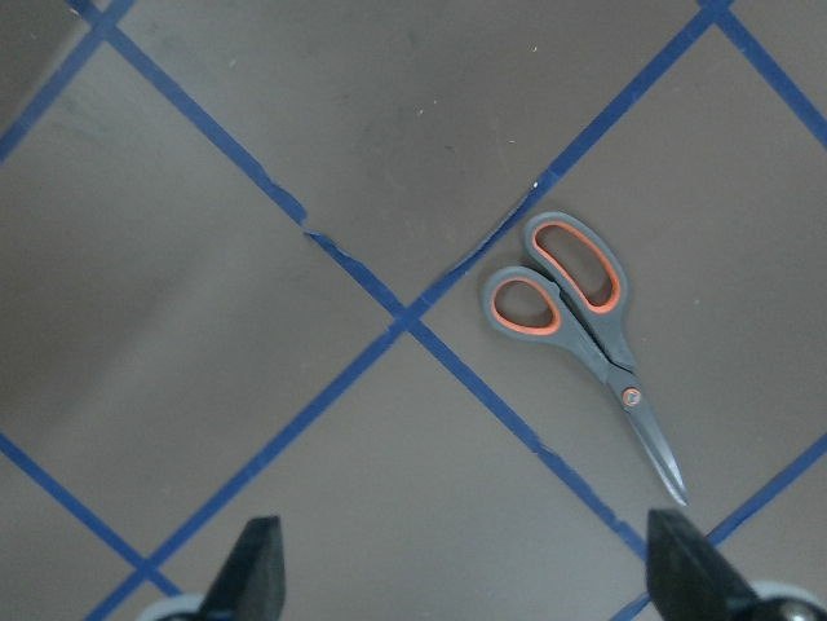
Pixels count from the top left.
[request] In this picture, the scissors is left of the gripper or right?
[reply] right
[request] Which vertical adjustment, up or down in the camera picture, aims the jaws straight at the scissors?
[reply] up
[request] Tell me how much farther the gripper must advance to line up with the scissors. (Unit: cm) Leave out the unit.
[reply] 19.9
